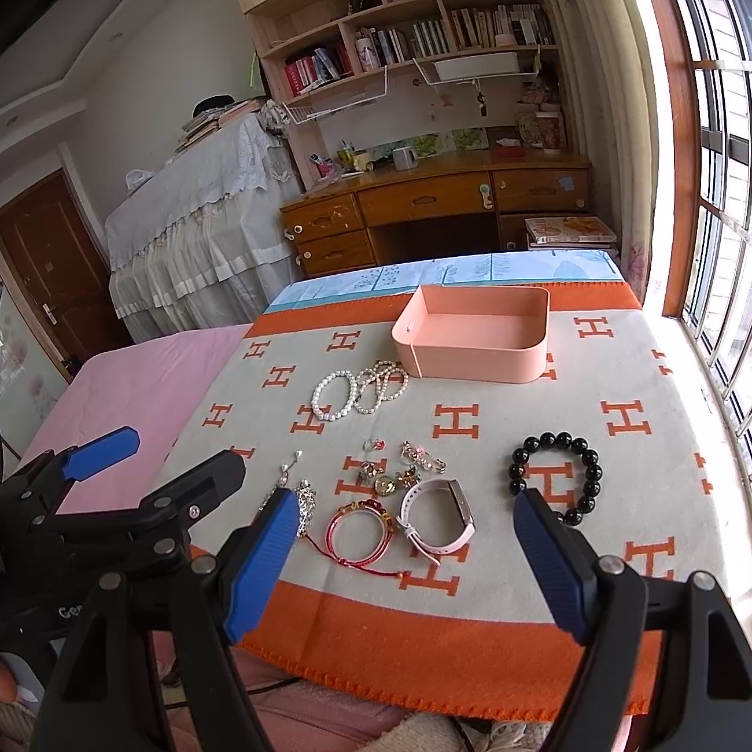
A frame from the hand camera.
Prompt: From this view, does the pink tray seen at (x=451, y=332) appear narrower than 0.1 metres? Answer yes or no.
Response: No.

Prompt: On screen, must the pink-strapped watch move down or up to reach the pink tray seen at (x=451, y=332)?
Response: Up.

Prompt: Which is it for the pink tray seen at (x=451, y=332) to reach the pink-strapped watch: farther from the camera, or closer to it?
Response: Closer.

